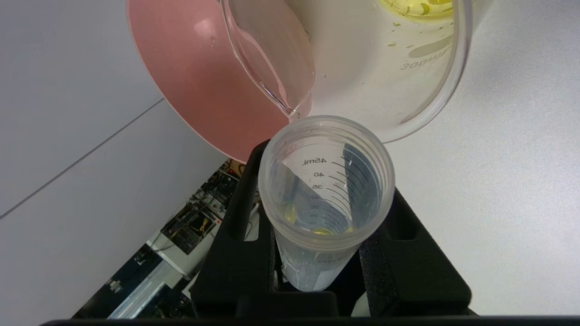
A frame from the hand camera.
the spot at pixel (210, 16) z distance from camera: 23.3 centimeters
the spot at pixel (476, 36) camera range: 15.8 centimeters
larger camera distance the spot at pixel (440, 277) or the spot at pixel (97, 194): The spot at pixel (97, 194)
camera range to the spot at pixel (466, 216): 25.2 centimeters
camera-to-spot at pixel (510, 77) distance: 16.1 centimeters
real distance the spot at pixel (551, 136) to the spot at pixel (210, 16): 24.7 centimeters
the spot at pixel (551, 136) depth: 16.9 centimeters
